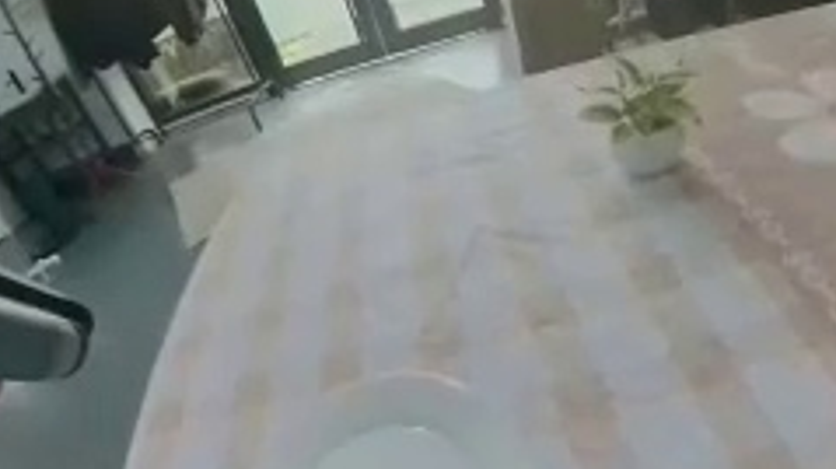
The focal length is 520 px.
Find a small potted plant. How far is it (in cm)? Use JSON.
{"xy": [648, 110], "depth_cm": 36.2}
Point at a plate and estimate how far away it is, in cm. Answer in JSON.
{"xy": [414, 439], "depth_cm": 26.7}
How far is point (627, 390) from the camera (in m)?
0.264
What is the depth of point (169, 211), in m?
2.258
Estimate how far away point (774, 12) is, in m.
2.328
